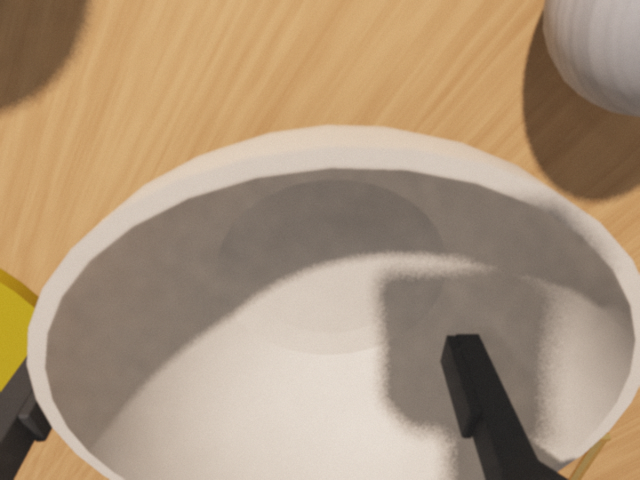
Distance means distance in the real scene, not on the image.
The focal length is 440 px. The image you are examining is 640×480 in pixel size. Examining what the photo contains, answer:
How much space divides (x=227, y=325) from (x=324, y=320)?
0.030 m

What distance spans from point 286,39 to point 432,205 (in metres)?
0.051

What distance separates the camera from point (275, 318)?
137 mm

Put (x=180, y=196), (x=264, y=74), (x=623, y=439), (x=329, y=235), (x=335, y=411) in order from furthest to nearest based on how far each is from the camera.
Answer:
(x=623, y=439)
(x=335, y=411)
(x=329, y=235)
(x=264, y=74)
(x=180, y=196)

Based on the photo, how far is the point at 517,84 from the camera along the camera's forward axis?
9.9 centimetres

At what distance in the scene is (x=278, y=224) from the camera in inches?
4.55

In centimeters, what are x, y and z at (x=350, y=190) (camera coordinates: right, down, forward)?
(0.8, -1.2, 10.9)

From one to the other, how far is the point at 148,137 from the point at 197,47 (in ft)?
0.082

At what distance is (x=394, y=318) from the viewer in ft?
0.450

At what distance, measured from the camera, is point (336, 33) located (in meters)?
0.092

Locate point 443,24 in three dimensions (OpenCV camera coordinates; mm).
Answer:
(26, -45, 92)

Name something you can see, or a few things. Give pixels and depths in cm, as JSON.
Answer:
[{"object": "bowl", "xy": [332, 314], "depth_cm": 13.6}, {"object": "hex key", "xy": [589, 458], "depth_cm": 19.3}]

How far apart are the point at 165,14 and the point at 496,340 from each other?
114 millimetres

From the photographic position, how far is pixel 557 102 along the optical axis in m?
0.102

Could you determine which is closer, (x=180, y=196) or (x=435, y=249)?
(x=180, y=196)

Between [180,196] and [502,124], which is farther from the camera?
[502,124]

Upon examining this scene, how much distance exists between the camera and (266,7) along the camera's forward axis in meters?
0.089

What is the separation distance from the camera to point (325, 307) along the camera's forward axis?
0.134m
